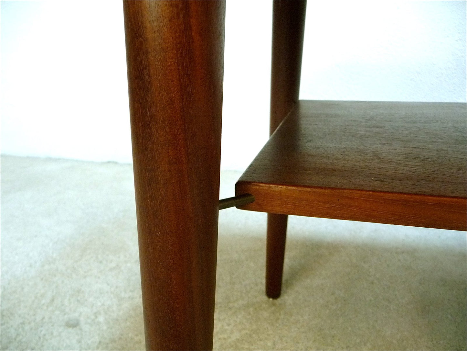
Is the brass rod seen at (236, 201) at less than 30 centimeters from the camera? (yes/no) No
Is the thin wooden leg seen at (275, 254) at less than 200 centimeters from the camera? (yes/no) Yes
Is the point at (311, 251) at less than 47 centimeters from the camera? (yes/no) No
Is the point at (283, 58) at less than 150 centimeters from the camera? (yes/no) Yes
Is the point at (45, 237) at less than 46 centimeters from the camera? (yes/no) No
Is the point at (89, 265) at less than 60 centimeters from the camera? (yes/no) No
